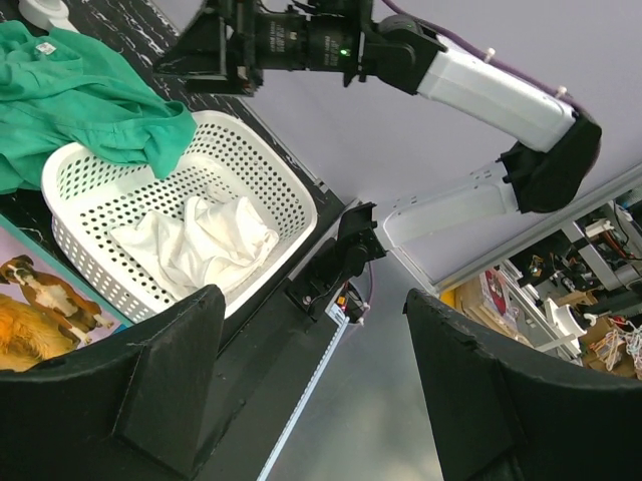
Figure out the distance from the fingertips to the basket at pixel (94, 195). (in millimetres)
Answer: around 430 millimetres
I need to center on the green shirt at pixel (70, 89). Shift left or right?
Answer: left
How far must you still advance to be level with the green shirt, in millimetres?
Answer: around 328 millimetres
